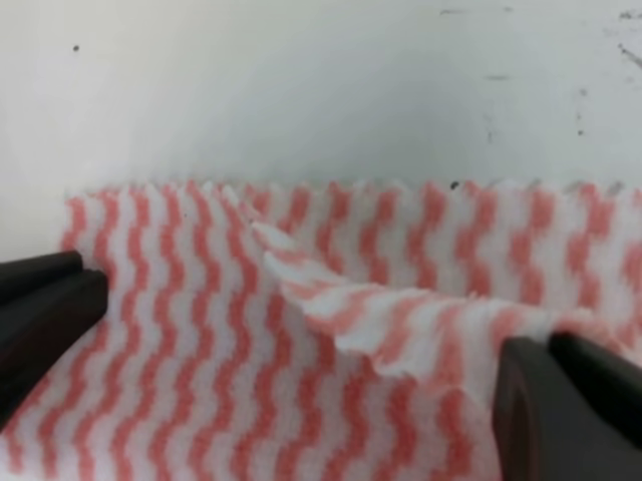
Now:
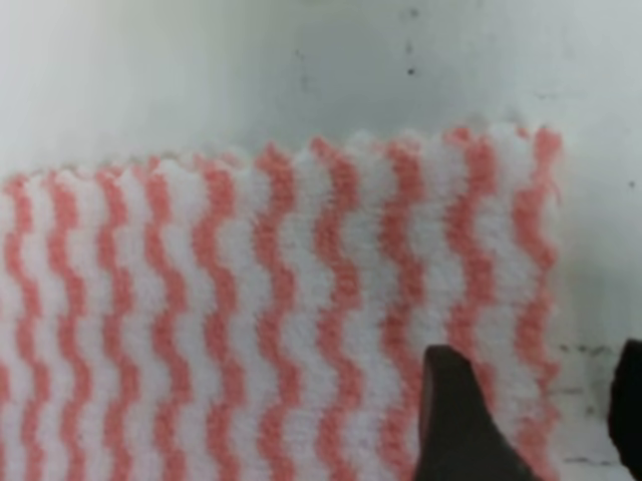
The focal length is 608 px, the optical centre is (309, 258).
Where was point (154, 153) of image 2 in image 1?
[332, 177]
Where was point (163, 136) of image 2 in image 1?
[340, 165]
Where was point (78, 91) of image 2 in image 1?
[278, 129]
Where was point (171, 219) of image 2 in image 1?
[339, 224]
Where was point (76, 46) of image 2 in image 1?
[283, 98]
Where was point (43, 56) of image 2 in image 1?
[255, 103]
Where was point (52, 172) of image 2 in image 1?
[246, 185]
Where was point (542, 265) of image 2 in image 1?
out of view
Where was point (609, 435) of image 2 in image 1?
out of view
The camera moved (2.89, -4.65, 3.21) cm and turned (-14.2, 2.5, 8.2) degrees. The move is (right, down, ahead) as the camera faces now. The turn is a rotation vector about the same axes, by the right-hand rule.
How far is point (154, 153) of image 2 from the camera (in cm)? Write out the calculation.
Same point in image 1: (332, 177)
Lens distortion: small
With the camera's turn undone = (332, 177) rotated by (14.2, -2.5, -8.2) degrees = (282, 15)
Disparity in y = 15 - 153 = -138 px
Pixels from centre = 15 - 258 = -243 px
Depth = (focal length * move down - pixels from centre * move ahead) / disparity = (608 * (-4.65) - (-243) * 3.21) / (-138) = (-2827.2 - (-780.03)) / (-138) = -2047.17 / (-138) = 14.8 cm
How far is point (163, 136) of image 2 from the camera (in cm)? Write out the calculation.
Same point in image 1: (340, 165)
Lens distortion: small
With the camera's turn undone = (340, 165) rotated by (14.2, -2.5, -8.2) degrees = (289, 0)
Disparity in y = 0 - 136 = -136 px
Pixels from centre = 0 - 258 = -258 px
Depth = (focal length * move down - pixels from centre * move ahead) / disparity = (608 * (-4.65) - (-258) * 3.21) / (-136) = (-2827.2 - (-828.18)) / (-136) = -1999.02 / (-136) = 14.7 cm
